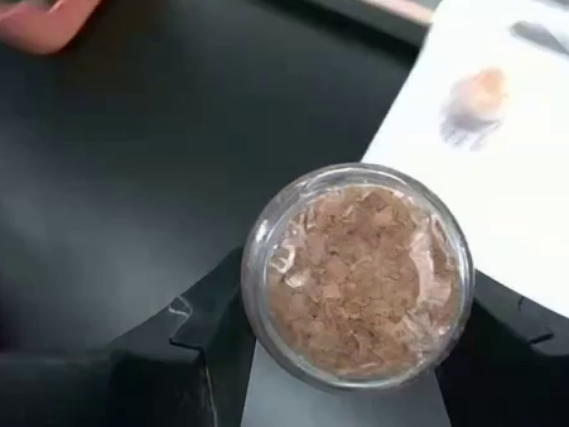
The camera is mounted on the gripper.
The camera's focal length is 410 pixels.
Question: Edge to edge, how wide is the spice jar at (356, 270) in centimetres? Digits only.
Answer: 3.9

